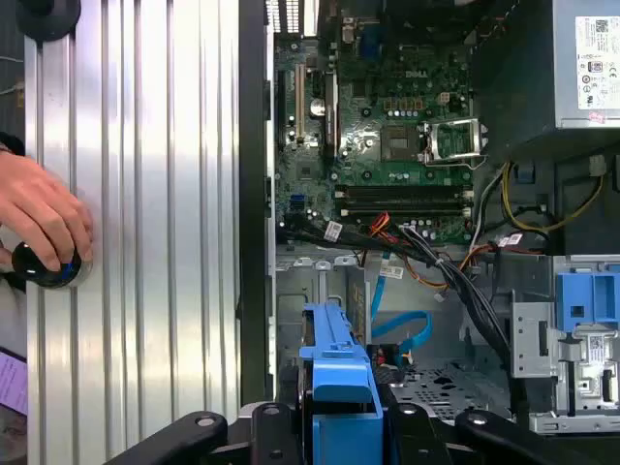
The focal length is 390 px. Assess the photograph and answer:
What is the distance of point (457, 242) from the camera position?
454mm

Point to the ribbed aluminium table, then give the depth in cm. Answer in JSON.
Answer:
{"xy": [146, 243], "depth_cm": 46.3}

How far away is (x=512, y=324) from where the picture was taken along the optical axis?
30.9 centimetres

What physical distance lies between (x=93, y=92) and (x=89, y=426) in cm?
40.5

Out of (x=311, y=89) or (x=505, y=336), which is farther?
(x=311, y=89)

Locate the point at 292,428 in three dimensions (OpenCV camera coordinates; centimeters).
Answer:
(-0.4, 5.1, 10.1)

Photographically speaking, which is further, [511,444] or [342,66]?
[342,66]

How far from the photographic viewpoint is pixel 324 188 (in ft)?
1.48

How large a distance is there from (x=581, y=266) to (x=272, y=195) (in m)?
0.26

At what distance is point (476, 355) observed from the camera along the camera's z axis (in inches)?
17.81

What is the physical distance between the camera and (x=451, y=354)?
466mm

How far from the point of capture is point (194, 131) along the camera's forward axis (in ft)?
1.53

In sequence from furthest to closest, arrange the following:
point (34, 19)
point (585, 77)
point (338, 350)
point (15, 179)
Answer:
1. point (34, 19)
2. point (15, 179)
3. point (585, 77)
4. point (338, 350)

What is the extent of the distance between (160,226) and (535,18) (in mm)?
441

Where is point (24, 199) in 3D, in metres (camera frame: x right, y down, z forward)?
(-0.295, -0.039, 0.396)

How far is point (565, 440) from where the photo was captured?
1.008ft

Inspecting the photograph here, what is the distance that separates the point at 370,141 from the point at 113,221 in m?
0.32

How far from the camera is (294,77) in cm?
45.0
